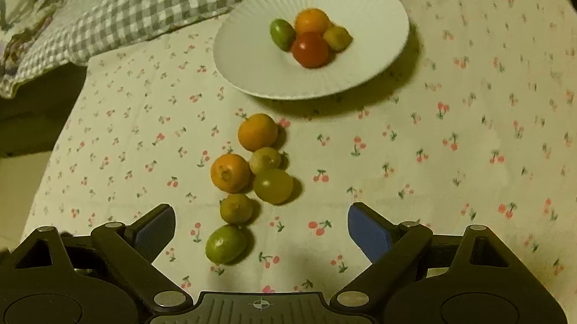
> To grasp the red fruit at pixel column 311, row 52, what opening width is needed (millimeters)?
36
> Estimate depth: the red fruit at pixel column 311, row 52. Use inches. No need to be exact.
12
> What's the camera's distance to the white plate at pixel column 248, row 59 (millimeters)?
334
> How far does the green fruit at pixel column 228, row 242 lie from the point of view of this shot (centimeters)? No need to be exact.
23
